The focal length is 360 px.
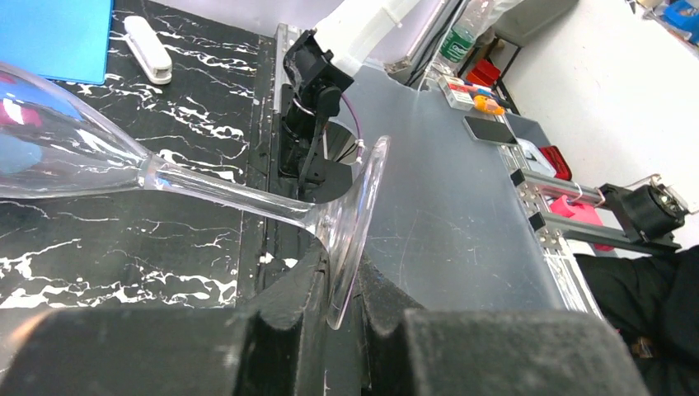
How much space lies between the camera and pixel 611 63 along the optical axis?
2214mm

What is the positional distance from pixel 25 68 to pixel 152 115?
14.9cm

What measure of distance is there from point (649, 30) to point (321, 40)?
256.8 cm

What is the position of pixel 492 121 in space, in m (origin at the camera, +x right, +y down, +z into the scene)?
(0.355, -0.190, 0.844)

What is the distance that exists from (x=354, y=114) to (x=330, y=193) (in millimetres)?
192

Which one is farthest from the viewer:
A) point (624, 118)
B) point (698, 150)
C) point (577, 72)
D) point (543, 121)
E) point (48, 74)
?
point (543, 121)

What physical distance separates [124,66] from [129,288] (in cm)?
33.3

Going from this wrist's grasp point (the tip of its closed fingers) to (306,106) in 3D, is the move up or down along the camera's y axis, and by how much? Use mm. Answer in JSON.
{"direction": "up", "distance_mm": 146}

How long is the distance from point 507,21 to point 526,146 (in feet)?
6.321

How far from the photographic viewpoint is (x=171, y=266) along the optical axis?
373mm

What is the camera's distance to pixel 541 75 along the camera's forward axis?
2.659 metres

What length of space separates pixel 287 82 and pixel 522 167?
535 millimetres

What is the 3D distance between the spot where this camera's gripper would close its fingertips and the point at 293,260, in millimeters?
300

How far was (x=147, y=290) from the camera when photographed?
1.153ft

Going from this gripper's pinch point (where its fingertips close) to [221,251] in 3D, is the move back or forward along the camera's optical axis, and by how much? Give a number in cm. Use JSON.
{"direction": "forward", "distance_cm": 25.6}

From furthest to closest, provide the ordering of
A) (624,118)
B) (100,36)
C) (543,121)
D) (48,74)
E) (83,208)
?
(543,121) > (624,118) > (100,36) > (48,74) > (83,208)

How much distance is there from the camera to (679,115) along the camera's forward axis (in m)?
1.863

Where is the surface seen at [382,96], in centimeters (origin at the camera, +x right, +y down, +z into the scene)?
(8.1, -21.3, 72.8)

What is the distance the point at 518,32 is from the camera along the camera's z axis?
265.9cm

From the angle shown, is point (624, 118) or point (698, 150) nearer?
point (698, 150)

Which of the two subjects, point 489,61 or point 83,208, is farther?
point 489,61

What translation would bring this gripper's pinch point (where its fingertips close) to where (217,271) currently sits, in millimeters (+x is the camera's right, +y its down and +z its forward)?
(-136, 59, 241)

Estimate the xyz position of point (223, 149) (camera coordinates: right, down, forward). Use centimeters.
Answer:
(-16.4, -7.1, 48.9)

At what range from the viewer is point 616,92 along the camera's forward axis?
2.159m

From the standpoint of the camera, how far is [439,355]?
3.1 cm

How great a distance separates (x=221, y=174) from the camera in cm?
46.4

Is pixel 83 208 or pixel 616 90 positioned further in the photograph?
pixel 616 90
